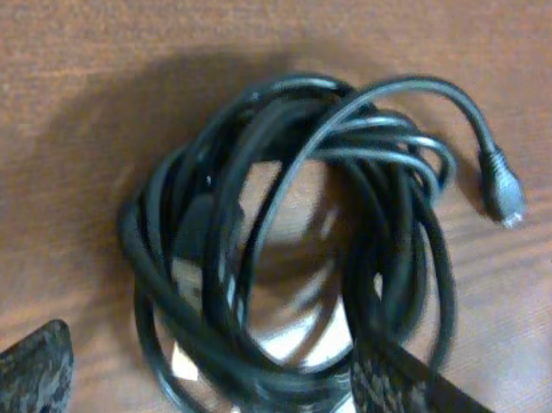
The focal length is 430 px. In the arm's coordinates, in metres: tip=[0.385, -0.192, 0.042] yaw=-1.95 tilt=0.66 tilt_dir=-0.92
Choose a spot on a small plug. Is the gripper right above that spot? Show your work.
Small plug: pixel (506, 205)
Spot straight below the gripper: (202, 337)
Gap right in the image ~ 0.161 m
Gap up in the image ~ 0.039 m
Image right, in the arm's axes = (cos(yaw), sin(yaw)) = (cos(-1.95), sin(-1.95)) = (-0.370, -0.929)
Image up, in the arm's axes = (-sin(yaw), cos(yaw)) = (0.929, -0.370)
Move = gap right * image right + gap up * image up = 0.161 * (-0.370, -0.929) + 0.039 * (0.929, -0.370) = (-0.023, -0.164) m
Target = tip + move = (0.385, -0.192) + (-0.023, -0.164) = (0.362, -0.356) m
Distance to move = sqrt((-0.023)**2 + (-0.164)**2) = 0.166 m
Lined up (within 0.02 m)? 0.166 >= 0.02, so no
